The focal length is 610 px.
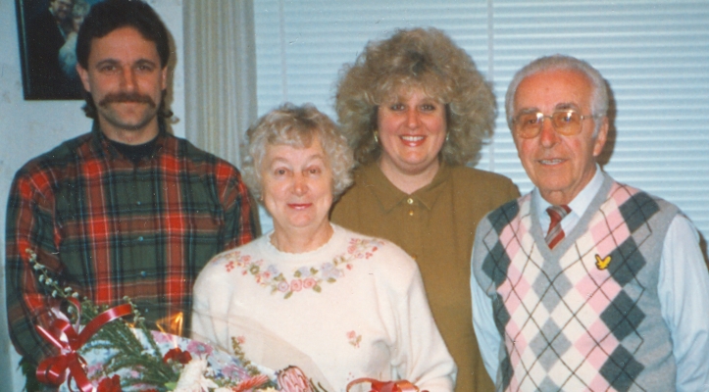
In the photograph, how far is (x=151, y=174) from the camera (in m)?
2.21

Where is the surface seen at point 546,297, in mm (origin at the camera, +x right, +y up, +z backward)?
(532, -281, -1687)

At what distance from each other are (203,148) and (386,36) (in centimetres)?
108

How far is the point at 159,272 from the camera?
216cm

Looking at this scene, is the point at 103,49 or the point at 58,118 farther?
the point at 58,118

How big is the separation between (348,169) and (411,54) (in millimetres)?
553

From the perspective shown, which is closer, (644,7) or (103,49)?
(103,49)

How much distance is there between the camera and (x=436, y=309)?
208 centimetres

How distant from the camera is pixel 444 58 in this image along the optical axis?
2.18 meters

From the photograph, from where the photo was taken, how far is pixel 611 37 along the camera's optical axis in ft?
10.4

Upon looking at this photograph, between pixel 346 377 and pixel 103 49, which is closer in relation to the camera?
pixel 346 377

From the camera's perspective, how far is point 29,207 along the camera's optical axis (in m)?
2.06

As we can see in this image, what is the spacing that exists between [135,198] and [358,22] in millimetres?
1626

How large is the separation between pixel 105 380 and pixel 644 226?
136cm

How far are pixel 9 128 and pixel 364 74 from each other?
2.00 m

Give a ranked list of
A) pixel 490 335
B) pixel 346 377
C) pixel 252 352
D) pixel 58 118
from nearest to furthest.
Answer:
pixel 252 352 → pixel 346 377 → pixel 490 335 → pixel 58 118

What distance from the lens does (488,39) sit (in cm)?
322

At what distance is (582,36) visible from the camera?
10.5ft

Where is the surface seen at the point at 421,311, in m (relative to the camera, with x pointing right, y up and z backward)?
(0.19, -0.34, -1.78)

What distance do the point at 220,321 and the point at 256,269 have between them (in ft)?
1.63

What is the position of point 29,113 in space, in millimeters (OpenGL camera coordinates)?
(-1655, 423, -3107)

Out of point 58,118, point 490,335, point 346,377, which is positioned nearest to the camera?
point 346,377

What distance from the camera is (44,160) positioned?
215 cm
